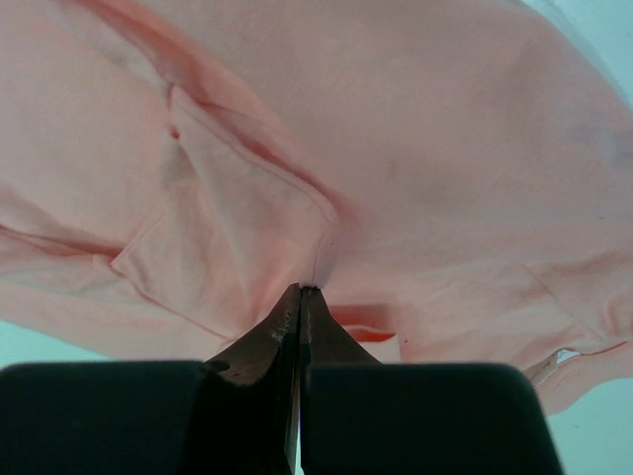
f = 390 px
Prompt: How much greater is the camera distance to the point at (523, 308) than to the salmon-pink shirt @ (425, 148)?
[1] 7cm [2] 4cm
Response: 2

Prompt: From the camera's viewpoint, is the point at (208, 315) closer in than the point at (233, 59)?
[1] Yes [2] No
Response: 2

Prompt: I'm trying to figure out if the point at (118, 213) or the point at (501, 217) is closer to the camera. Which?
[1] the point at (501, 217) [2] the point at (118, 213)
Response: 1

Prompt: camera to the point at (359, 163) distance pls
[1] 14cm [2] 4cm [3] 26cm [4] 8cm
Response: 1

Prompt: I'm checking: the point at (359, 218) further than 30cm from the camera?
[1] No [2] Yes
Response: 1

